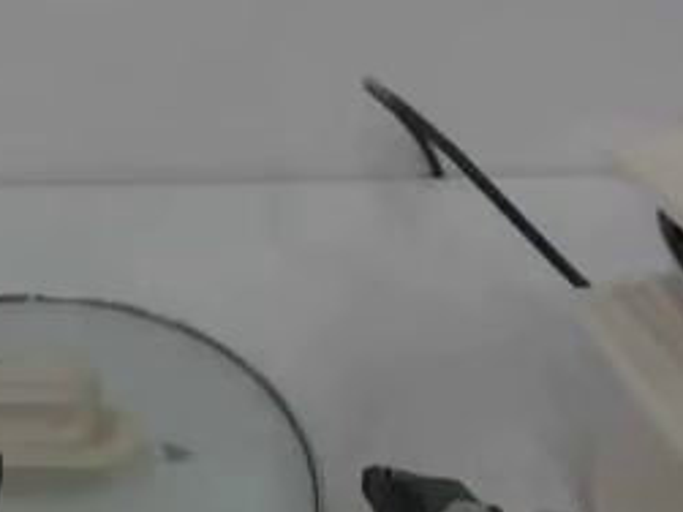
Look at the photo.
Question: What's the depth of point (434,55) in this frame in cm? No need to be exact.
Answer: roughly 64 centimetres

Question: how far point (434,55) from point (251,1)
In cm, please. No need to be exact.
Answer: roughly 13 centimetres

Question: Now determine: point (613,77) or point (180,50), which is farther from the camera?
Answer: point (613,77)

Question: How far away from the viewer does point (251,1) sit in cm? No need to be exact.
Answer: roughly 58 centimetres

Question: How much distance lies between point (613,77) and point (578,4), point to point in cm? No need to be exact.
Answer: roughly 7 centimetres

